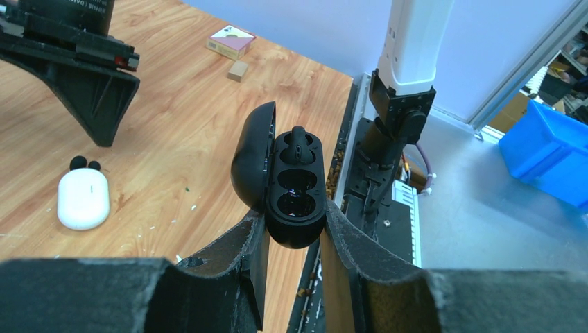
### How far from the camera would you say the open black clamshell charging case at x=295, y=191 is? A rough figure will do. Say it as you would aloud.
five inches

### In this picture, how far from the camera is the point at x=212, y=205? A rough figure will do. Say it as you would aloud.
thirteen inches

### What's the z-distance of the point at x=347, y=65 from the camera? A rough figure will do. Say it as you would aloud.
twenty-eight inches

